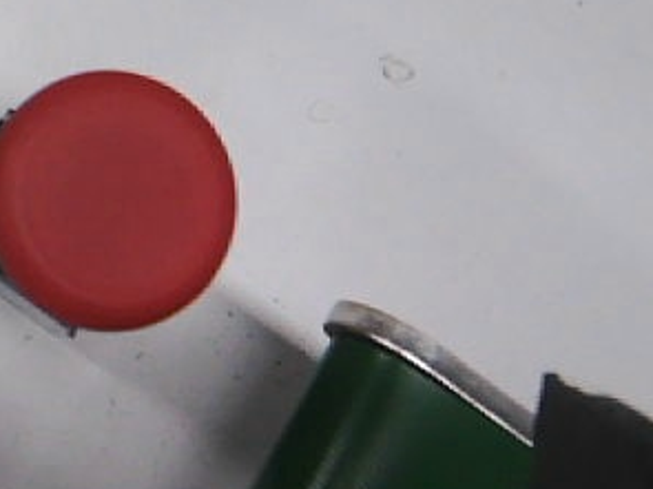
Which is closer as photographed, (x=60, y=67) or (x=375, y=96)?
(x=60, y=67)

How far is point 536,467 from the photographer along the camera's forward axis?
4.83 inches

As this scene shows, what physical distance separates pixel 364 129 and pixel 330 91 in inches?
0.48

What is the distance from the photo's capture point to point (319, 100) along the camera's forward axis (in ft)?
0.840

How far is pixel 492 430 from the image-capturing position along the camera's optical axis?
186 millimetres

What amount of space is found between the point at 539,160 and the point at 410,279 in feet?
0.159

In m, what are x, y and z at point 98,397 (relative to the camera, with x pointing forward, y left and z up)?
(0.229, 0.049, -0.033)

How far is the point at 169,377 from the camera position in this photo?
23.6cm

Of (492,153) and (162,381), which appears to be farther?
(492,153)

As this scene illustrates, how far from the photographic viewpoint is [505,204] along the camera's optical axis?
0.909ft

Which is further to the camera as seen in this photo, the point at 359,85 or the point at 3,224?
the point at 359,85

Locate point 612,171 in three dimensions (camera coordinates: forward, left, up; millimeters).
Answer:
(292, -74, 19)

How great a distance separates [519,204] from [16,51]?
5.10 inches

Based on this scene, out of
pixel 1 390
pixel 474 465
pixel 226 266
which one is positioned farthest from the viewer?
pixel 226 266

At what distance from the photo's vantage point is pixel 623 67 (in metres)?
0.296

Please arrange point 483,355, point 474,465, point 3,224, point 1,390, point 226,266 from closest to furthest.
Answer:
point 3,224 < point 474,465 < point 1,390 < point 226,266 < point 483,355

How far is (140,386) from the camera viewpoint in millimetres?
233

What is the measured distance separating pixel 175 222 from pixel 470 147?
12.9 cm

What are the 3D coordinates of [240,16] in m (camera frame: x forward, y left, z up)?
(0.248, 0.020, 0.053)

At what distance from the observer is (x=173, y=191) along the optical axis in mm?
161

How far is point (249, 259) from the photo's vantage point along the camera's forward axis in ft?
0.806

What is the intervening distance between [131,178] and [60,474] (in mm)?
92

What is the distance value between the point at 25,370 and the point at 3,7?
0.252 feet
